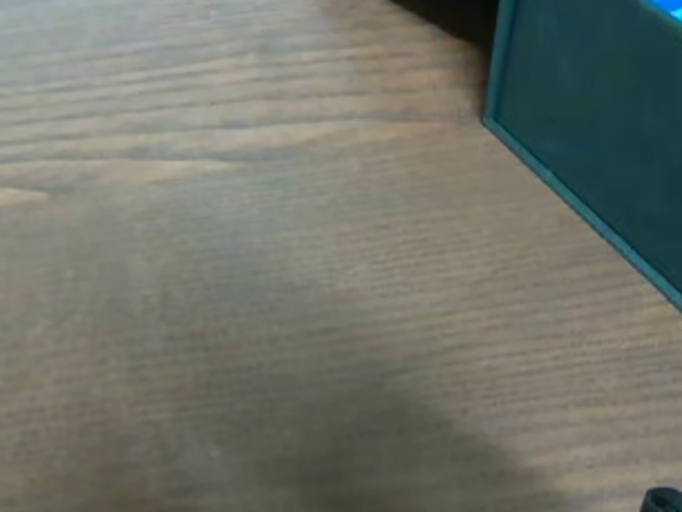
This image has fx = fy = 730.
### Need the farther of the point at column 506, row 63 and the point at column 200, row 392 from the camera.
point at column 506, row 63

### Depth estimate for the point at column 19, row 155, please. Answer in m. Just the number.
0.290

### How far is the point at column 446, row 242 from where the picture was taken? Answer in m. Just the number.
0.259

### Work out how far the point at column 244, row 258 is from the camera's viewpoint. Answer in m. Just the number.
0.255

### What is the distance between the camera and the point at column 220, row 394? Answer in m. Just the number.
0.223

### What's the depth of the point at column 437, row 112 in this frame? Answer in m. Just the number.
0.301

